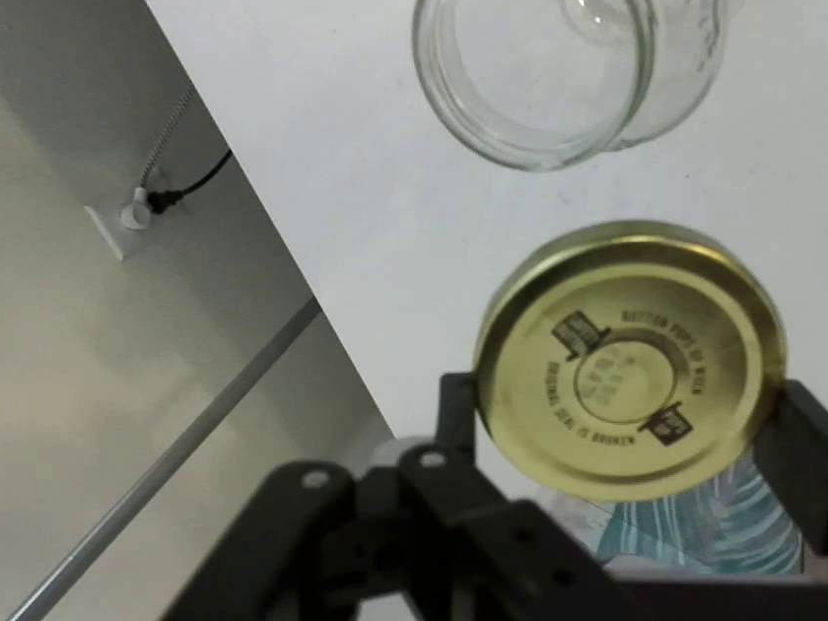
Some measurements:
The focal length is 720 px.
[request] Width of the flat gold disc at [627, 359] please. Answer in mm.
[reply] Just about 65 mm.
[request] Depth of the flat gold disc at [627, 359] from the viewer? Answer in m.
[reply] The camera is 0.152 m from the flat gold disc at [627, 359].
